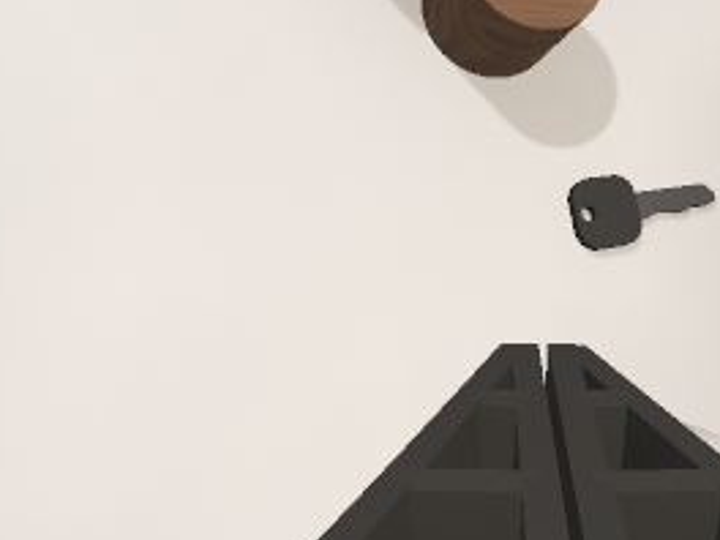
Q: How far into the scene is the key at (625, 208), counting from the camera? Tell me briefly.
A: Maybe 10.1 inches.
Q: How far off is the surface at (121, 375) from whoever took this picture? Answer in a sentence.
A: It's 8.8 inches away.
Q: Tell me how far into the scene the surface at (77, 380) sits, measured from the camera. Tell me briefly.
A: Approximately 8.7 inches.
